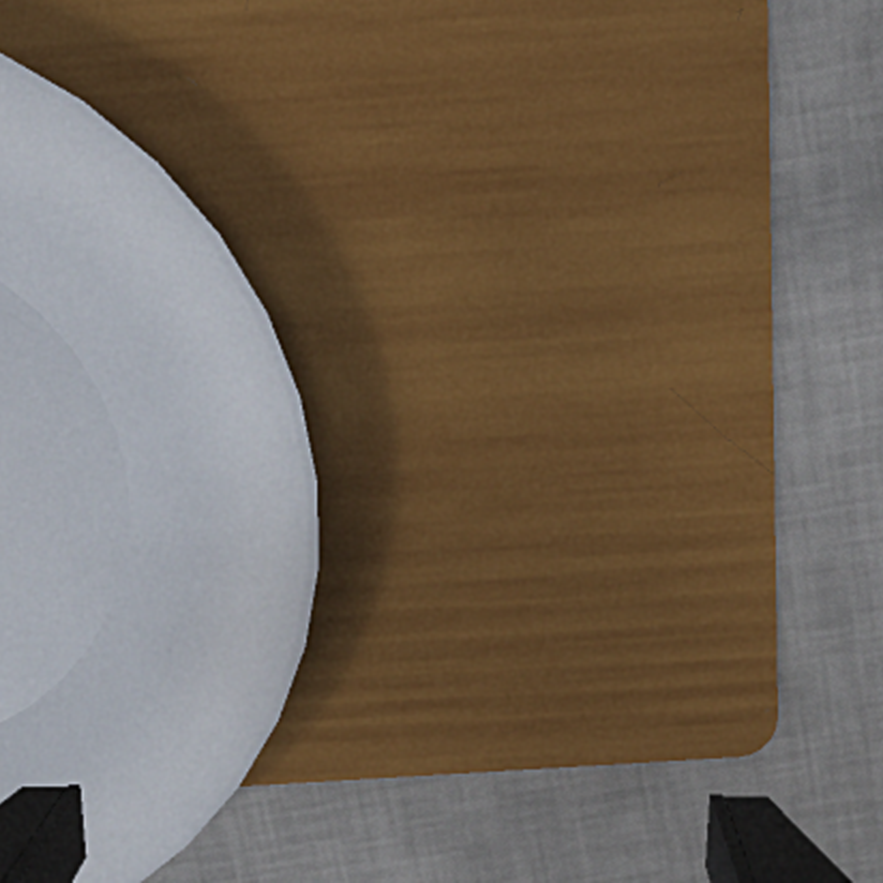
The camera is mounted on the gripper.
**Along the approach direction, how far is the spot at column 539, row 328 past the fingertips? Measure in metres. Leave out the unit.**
0.146

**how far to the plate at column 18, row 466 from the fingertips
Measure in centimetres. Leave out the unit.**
17.3

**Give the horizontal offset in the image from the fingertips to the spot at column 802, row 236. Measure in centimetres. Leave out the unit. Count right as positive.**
+8.7

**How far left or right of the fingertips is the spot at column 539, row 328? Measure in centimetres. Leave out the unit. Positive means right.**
+2.3

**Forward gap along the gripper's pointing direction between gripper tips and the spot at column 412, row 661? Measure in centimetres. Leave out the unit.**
14.1

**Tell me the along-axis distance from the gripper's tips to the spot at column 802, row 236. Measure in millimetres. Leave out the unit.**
150

